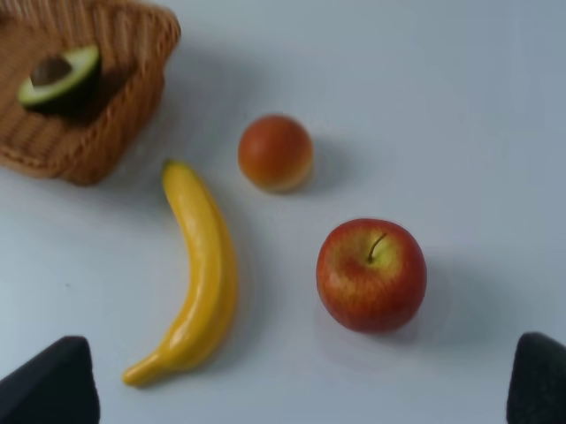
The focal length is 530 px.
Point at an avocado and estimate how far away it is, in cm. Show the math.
Location: (59, 77)
Opposite edges: (18, 96), (100, 73)
Apparent size = √((100 - 18)² + (96 - 73)²) = 85 px
Physical size ≈ 7.4 cm
Depth = focal length × physical size / apparent size = 530 × 7.4 / 85 = 46.1 cm
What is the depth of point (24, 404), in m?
0.09
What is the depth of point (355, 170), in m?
0.47
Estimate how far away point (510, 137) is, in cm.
47.7
